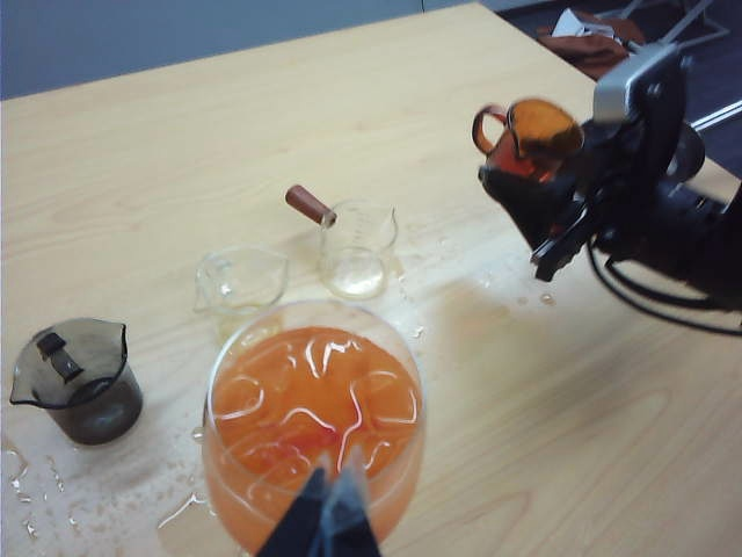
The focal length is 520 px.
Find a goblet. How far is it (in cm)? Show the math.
Position in the image: (313, 418)
Edges: (203, 434), (424, 412)
Apparent size = sqrt((424 - 203)^2 + (434 - 412)^2) = 222 px
Real size ≈ 7.1 cm
Depth = focal length * real size / apparent size = 520 * 7.1 / 222 = 16.6 cm
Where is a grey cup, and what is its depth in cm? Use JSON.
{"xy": [75, 377], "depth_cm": 34.6}
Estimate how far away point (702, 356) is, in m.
0.433
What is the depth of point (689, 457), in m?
0.375
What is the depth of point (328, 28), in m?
2.035
